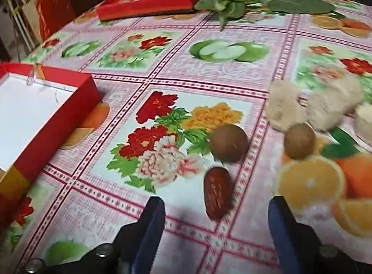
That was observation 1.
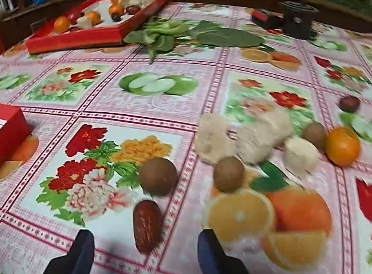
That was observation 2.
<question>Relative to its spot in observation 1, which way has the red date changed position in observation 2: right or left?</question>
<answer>left</answer>
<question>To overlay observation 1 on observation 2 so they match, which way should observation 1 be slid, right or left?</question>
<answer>left</answer>
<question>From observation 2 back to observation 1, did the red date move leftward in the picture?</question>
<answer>no</answer>
